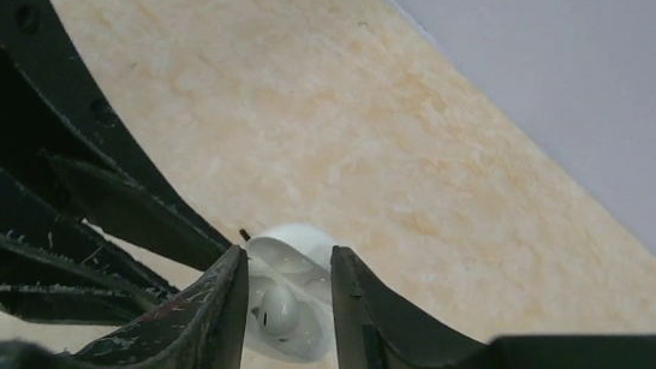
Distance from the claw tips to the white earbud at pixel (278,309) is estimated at 0.020 meters.
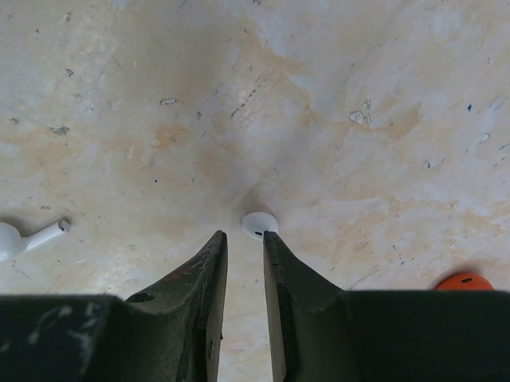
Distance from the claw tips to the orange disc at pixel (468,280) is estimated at 0.188 meters.
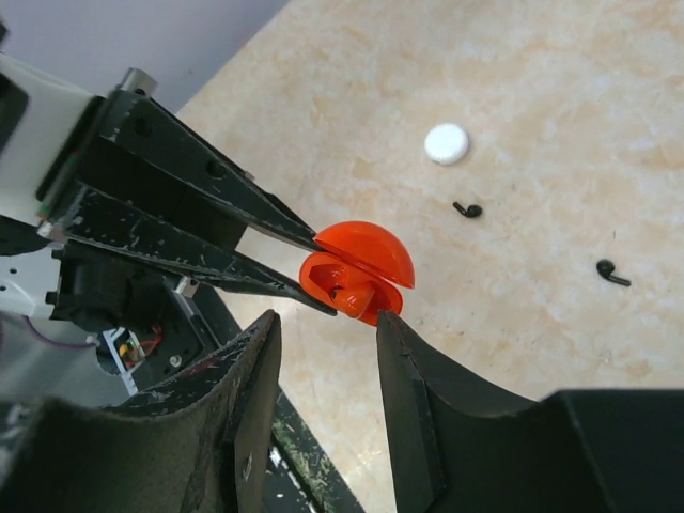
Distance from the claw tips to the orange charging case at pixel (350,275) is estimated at 0.033 meters.
